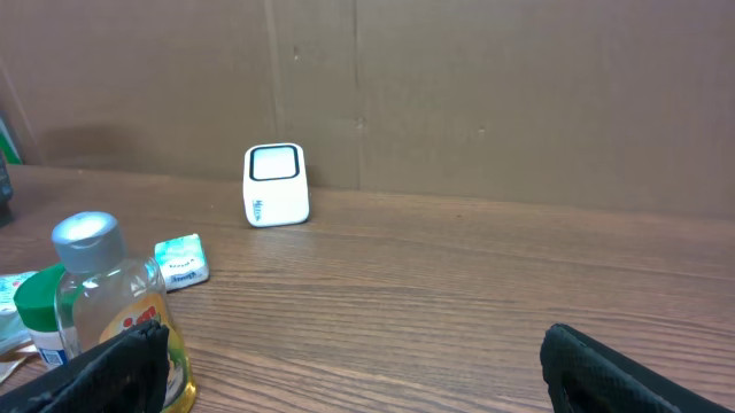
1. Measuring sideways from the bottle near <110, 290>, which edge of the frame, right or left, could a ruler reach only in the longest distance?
right
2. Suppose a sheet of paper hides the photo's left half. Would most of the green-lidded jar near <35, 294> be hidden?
yes
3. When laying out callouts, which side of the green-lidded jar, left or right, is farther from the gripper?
left
